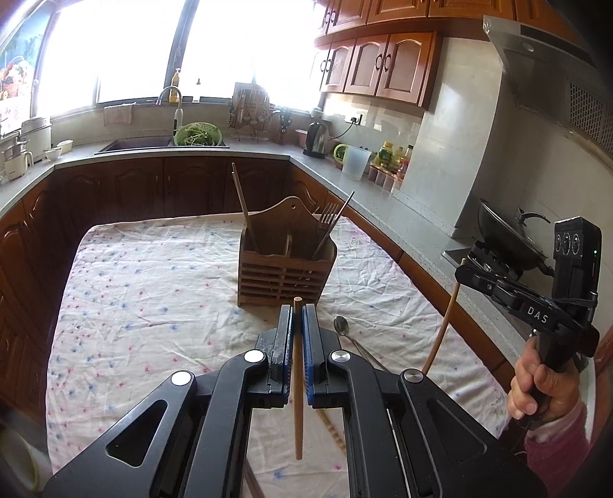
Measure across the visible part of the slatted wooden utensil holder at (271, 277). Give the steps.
Physical size ~ 14.9 cm
Edges: (239, 251), (336, 251)
Size in pixels = 336 - 239 = 97 px
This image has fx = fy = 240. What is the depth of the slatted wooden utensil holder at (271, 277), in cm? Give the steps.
Distance = focal length * physical size / size in pixels = 240 * 14.9 / 97 = 36.9 cm
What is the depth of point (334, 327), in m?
0.400
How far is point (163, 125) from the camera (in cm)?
131.7
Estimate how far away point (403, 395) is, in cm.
6.1
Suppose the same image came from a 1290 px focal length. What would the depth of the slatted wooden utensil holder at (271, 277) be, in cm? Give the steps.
Distance = focal length * physical size / size in pixels = 1290 * 14.9 / 97 = 198.2 cm
